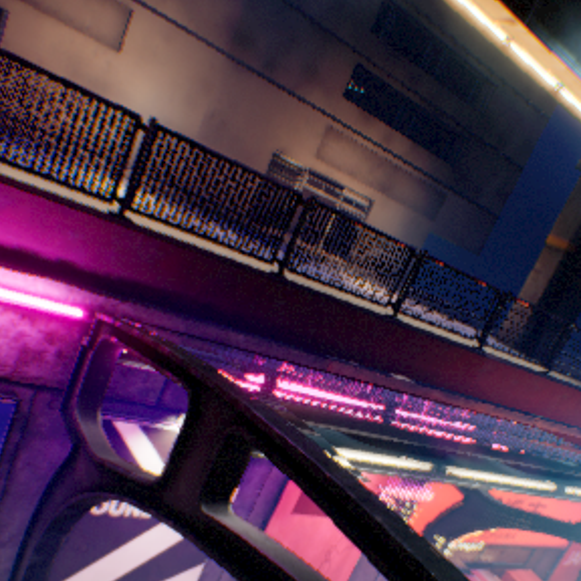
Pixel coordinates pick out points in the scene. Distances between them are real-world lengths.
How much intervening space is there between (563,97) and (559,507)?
1166cm

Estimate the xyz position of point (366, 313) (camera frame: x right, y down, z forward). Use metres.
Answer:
(1.28, 0.44, 10.74)

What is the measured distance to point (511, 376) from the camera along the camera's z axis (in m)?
13.0

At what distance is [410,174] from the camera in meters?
35.8

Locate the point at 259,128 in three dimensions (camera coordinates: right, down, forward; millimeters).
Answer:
(-1204, -6938, 31247)

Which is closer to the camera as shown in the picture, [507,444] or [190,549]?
[190,549]

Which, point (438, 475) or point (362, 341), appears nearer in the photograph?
point (438, 475)

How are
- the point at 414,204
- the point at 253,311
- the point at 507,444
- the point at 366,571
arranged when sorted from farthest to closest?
the point at 414,204
the point at 366,571
the point at 507,444
the point at 253,311

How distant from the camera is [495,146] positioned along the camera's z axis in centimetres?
3762

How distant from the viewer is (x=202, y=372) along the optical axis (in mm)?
5494

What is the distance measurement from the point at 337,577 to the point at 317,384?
18.1ft

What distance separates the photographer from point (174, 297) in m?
9.14

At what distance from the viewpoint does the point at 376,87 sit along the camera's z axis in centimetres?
3405

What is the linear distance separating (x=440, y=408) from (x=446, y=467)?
4738mm

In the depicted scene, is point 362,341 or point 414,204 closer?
point 362,341

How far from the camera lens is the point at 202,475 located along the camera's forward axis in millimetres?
5133

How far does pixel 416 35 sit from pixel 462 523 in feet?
93.1

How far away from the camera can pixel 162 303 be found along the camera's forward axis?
9097 millimetres

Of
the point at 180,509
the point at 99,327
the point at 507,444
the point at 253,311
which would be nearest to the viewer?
the point at 180,509

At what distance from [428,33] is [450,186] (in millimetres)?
7716

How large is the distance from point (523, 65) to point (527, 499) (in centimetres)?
1169

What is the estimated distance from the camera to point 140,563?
10173 millimetres

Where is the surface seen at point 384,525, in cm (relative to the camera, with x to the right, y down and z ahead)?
(52, 129, 334)
